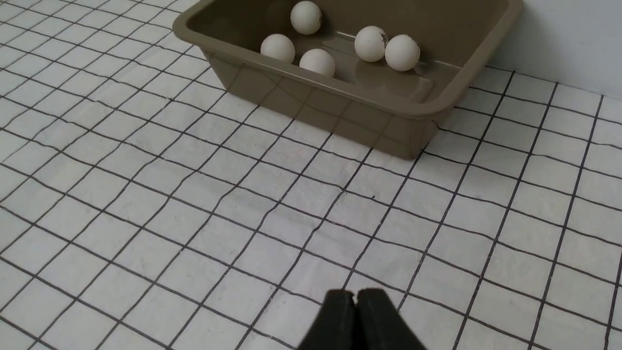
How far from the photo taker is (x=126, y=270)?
449 millimetres

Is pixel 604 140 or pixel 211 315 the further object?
pixel 604 140

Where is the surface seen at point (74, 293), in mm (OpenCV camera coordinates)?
(-199, 100, 440)

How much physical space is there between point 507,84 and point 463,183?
0.559 feet

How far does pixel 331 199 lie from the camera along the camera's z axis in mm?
485

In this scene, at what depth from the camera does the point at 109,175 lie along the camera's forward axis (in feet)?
1.76

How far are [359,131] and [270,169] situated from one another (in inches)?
3.85

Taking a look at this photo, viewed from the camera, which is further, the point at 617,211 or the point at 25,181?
the point at 25,181

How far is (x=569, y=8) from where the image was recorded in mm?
520

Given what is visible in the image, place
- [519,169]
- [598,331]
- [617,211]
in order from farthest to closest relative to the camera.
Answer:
[519,169]
[617,211]
[598,331]

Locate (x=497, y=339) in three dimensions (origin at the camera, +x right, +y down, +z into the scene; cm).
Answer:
(13.9, 12.2, 37.0)

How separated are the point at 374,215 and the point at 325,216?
4.5 centimetres

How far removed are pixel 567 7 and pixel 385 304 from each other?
0.52 m

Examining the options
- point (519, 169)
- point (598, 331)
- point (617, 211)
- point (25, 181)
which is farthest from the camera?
point (25, 181)

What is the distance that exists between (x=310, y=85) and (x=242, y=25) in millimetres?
181

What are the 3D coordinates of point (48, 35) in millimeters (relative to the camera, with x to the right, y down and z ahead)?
(-372, -197, 760)

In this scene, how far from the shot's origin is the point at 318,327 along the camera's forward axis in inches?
3.74

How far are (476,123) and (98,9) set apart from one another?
1.947 feet

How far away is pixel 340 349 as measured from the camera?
86 millimetres

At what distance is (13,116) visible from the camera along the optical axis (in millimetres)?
626

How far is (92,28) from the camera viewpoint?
76.3 cm

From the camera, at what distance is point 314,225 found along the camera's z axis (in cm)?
46.4

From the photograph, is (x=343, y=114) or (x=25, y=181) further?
(x=25, y=181)
